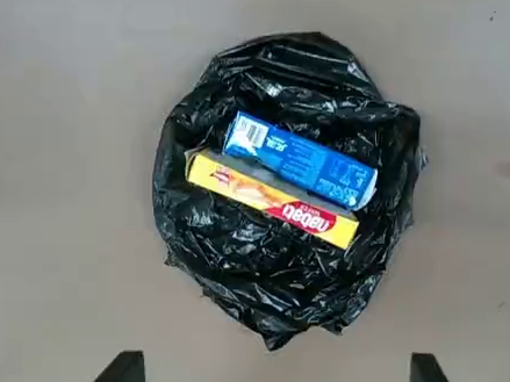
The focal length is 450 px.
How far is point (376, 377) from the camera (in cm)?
69.9
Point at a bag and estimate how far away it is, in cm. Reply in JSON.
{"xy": [278, 278], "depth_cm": 62.1}
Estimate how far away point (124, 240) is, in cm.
61.2
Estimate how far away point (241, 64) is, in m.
0.512
